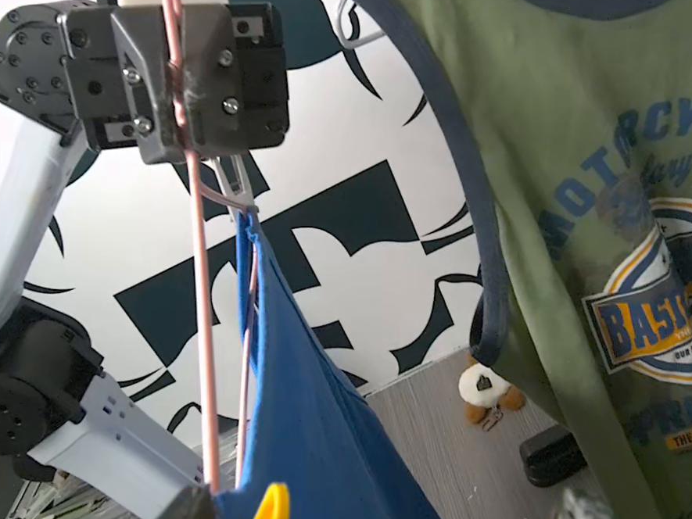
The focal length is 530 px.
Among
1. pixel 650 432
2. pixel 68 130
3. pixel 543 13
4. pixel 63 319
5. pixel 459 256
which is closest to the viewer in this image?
pixel 543 13

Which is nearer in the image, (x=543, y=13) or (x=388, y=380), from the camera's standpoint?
(x=543, y=13)

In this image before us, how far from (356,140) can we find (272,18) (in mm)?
453

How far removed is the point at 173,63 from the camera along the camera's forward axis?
244 mm

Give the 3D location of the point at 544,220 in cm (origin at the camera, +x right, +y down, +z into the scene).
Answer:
(13.7, -2.5, 34.5)

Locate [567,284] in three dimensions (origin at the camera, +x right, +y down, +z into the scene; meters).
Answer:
(0.160, 0.016, 0.365)

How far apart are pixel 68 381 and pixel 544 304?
0.38 meters

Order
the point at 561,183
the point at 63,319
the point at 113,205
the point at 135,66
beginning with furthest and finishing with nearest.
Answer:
the point at 113,205, the point at 63,319, the point at 561,183, the point at 135,66

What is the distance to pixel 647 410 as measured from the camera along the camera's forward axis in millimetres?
393

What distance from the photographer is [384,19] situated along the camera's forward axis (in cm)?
28.6

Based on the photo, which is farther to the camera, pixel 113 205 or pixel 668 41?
pixel 113 205

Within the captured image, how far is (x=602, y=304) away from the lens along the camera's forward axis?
0.37m

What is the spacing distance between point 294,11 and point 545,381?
491 millimetres

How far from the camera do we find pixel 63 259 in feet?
2.50

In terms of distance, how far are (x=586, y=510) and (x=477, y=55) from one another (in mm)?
265

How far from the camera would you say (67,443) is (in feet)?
1.52

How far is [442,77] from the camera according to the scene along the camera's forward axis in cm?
29.7

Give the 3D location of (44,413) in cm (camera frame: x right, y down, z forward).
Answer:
(-22.7, 10.7, 44.2)

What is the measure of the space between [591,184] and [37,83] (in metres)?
0.36

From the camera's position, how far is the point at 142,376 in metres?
0.86

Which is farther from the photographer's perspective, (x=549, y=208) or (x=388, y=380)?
(x=388, y=380)

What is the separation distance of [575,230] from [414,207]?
429 mm

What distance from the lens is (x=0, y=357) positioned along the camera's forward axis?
0.44 metres
